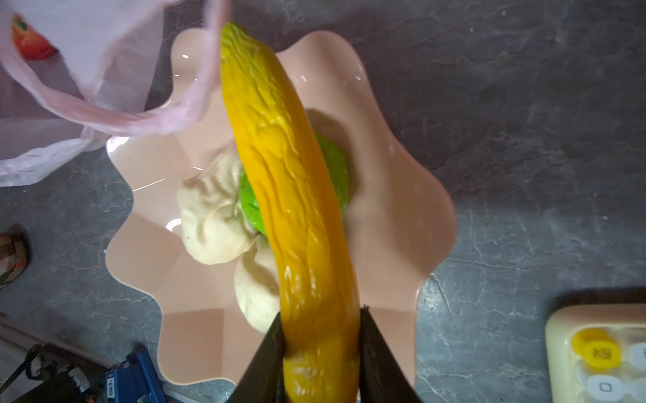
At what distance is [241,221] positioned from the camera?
16.3cm

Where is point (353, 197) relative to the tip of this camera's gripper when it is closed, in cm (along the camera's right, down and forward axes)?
(2.3, -5.0, 5.4)

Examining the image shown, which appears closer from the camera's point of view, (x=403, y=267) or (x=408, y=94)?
(x=403, y=267)

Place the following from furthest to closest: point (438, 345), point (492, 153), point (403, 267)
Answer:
point (438, 345) → point (492, 153) → point (403, 267)

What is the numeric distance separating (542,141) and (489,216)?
0.176 ft

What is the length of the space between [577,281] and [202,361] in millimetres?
276

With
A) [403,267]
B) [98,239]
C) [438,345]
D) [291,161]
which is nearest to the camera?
[291,161]

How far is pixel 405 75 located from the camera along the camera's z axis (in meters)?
0.165

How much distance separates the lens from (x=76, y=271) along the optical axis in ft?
1.072

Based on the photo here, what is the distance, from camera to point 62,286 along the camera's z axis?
0.343 m

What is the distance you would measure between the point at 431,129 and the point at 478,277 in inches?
4.19

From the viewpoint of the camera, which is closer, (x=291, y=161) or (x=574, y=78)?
(x=291, y=161)

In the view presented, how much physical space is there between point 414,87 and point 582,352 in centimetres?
18.1

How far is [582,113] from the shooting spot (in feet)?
0.449

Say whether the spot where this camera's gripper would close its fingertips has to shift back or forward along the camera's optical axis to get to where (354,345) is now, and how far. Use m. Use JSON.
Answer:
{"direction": "back", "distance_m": 0.023}

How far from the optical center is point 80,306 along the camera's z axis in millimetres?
332

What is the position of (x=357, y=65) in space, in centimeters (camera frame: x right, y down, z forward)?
(1.9, -6.0, 11.2)

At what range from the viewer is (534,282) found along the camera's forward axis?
6.05 inches

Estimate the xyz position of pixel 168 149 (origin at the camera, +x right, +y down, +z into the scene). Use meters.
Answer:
(-0.124, -0.035, 0.187)

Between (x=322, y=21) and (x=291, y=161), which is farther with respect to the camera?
(x=322, y=21)

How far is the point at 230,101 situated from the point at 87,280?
40.9 cm

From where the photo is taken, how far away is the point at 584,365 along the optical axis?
133 mm

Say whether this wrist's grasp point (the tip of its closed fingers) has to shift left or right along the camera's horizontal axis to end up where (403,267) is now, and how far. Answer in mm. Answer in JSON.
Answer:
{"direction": "right", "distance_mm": 49}

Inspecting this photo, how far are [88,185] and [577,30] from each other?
19.21 inches

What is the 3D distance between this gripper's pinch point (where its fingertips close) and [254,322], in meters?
0.067

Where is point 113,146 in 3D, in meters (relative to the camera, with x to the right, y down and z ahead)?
(-0.155, -0.035, 0.171)

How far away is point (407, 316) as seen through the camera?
5.14 inches
